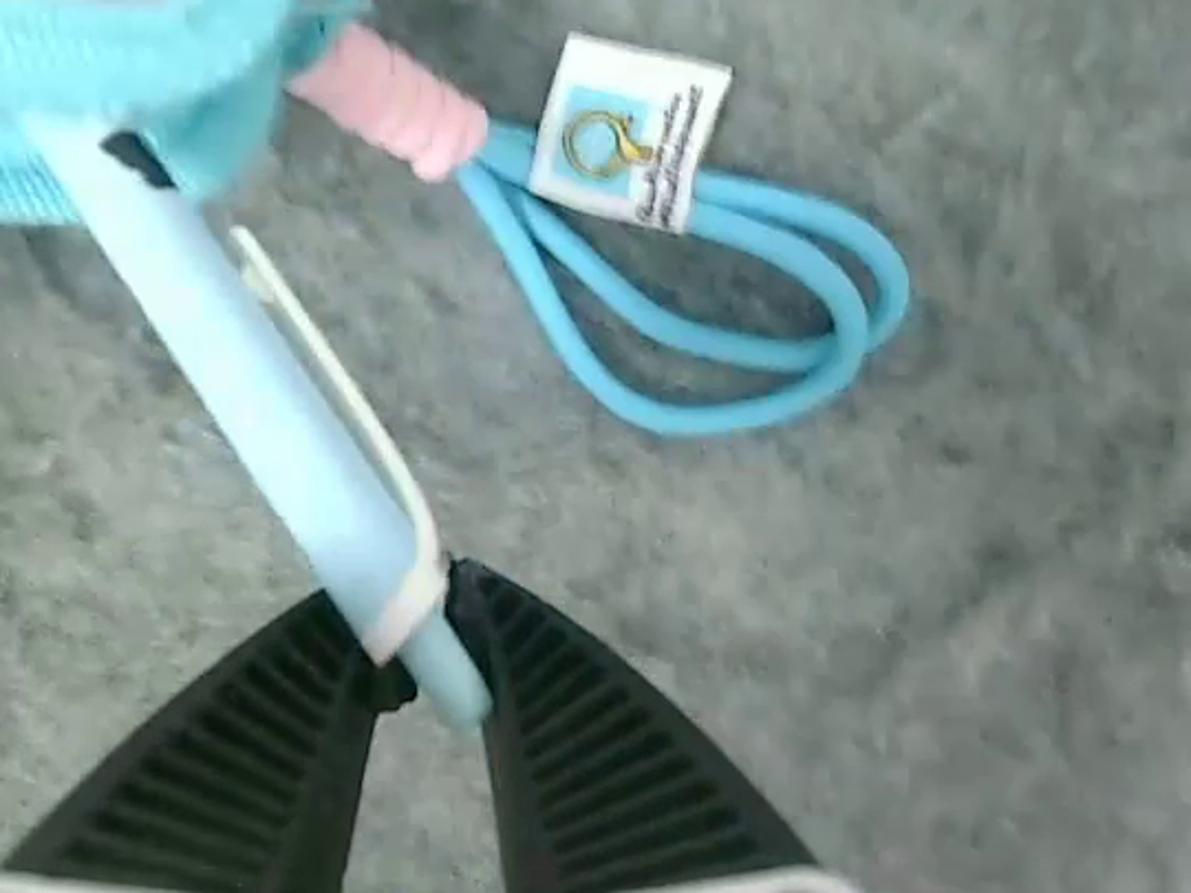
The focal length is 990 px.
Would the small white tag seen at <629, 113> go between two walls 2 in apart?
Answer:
yep
